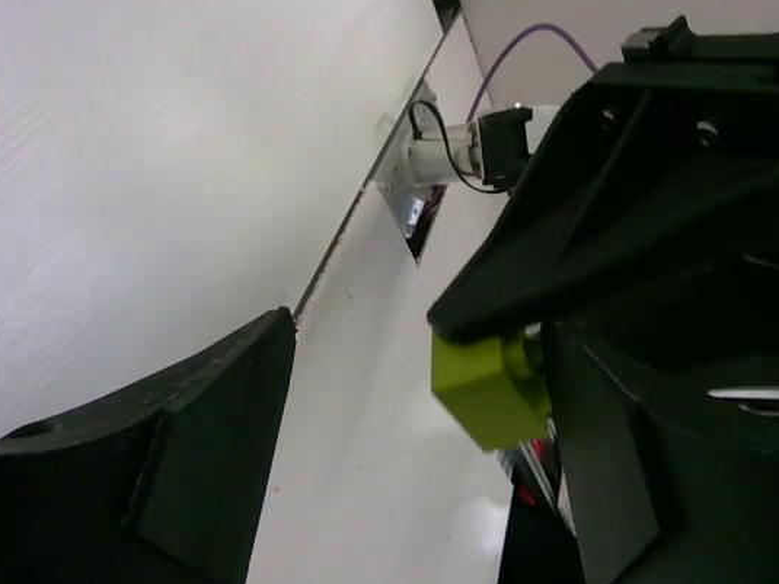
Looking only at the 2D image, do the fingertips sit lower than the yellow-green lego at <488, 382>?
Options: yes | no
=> no
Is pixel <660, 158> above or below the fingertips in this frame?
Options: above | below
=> above
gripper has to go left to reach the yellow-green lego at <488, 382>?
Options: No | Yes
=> No
